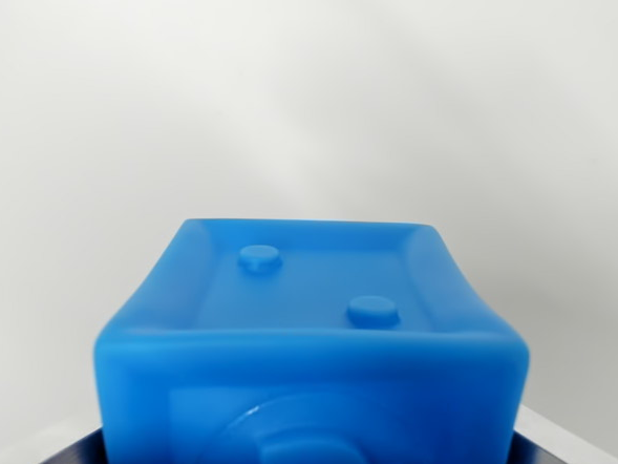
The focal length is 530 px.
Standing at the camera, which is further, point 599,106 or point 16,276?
point 16,276

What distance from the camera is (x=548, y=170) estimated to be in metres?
0.243

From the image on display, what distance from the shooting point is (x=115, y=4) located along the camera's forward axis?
22.6 centimetres

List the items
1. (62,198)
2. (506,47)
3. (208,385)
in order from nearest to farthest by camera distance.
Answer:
(208,385) < (506,47) < (62,198)

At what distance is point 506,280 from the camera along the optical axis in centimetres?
25.9

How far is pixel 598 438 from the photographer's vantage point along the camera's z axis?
0.284 m

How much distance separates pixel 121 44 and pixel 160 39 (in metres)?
0.017

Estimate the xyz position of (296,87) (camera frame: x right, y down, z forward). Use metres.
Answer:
(-0.006, -0.064, 0.235)

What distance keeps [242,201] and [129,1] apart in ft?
0.316

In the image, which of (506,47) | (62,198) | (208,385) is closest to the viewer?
(208,385)

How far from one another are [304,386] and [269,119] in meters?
0.184

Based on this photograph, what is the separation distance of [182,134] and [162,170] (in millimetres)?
19

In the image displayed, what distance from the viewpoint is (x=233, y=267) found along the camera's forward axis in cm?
9.2

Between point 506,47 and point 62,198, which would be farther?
point 62,198

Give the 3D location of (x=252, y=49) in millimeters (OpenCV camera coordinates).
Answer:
(-24, -79, 230)

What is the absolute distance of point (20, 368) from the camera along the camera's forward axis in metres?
0.276

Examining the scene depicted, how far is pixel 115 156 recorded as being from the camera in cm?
24.5

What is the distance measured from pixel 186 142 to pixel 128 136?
26 mm

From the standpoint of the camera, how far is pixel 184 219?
25.2 centimetres

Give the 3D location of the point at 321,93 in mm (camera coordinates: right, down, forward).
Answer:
(6, -61, 235)

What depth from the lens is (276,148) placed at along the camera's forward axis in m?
0.242

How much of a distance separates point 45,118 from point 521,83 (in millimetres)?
211
